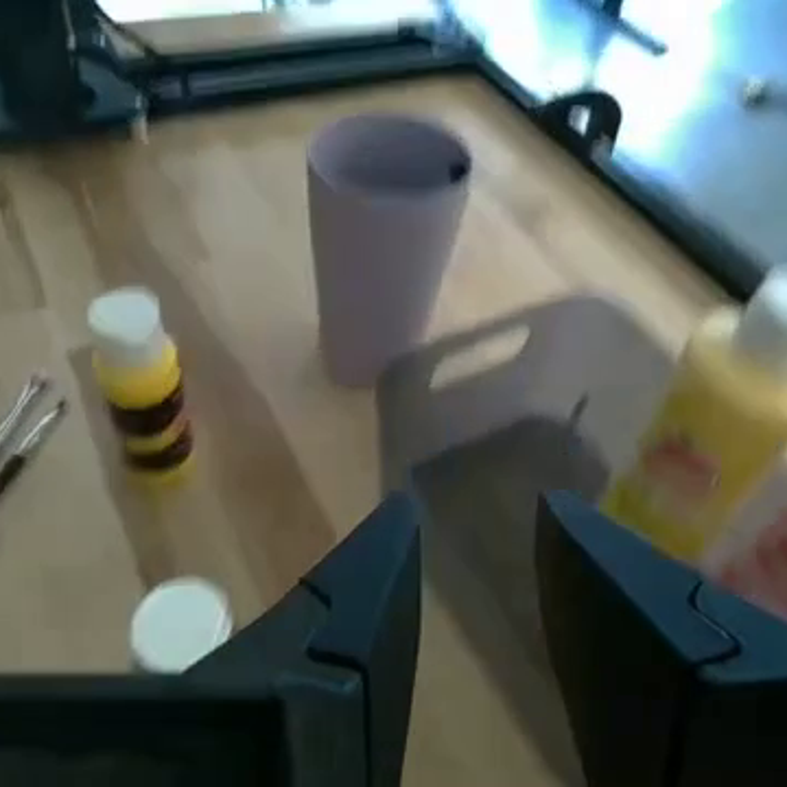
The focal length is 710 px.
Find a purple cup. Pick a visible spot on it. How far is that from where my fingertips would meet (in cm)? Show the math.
Where the fingertips would meet: pixel (491, 513), depth: about 10.9 cm
Purple cup: pixel (390, 162), depth: about 35.5 cm
Ahead = object depth - fingertip depth = 35.5 - 10.9 = 24.6 cm
Right of the fingertips: about -2.7 cm
Down from the fingertips: about -13.4 cm
Straight-line distance = sqrt(ahead^2 + right^2 + down^2) = sqrt(24.6^2 + (-2.7)^2 + (-13.4)^2) = 28.1 cm
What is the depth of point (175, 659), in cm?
19.3
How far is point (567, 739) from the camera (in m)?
0.288
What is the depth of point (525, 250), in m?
0.502
